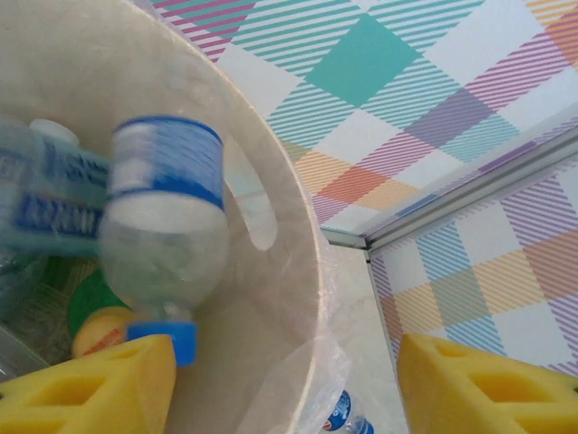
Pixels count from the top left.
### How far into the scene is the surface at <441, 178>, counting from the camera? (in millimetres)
628 millimetres

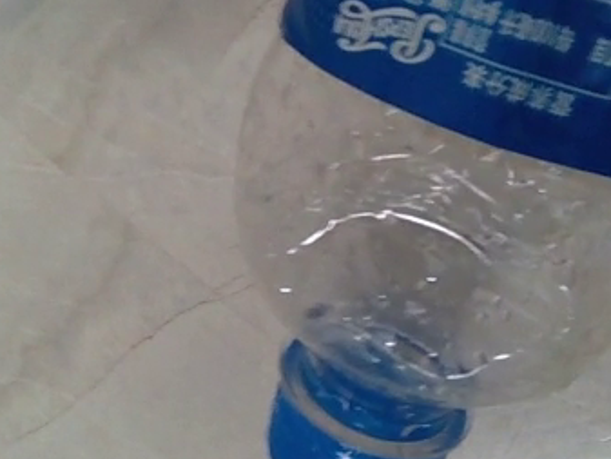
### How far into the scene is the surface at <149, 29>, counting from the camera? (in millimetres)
141 millimetres

